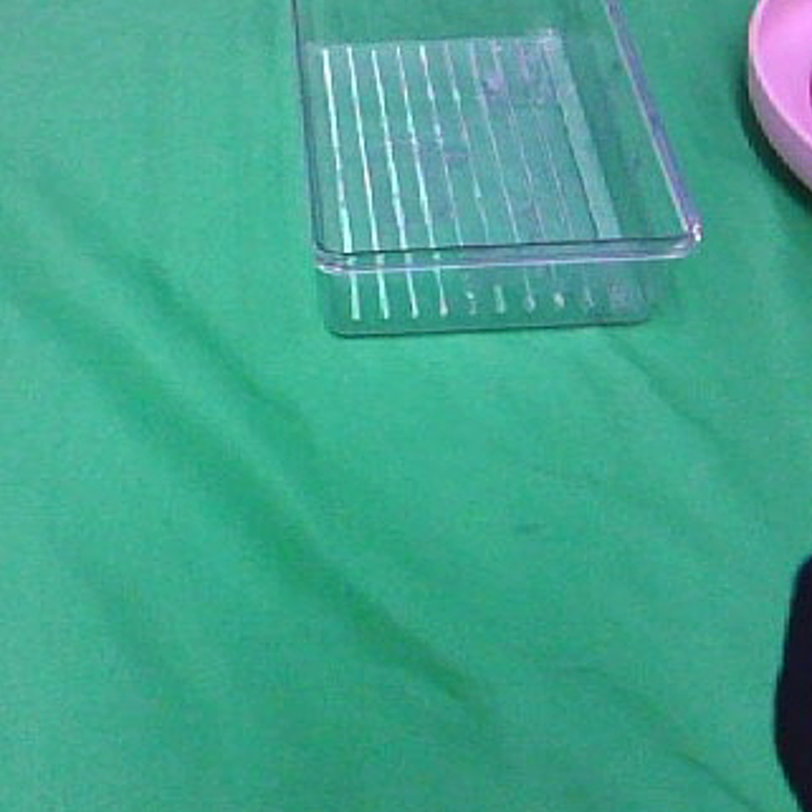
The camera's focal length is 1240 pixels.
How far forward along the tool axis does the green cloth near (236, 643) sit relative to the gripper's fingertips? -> 0.223 m
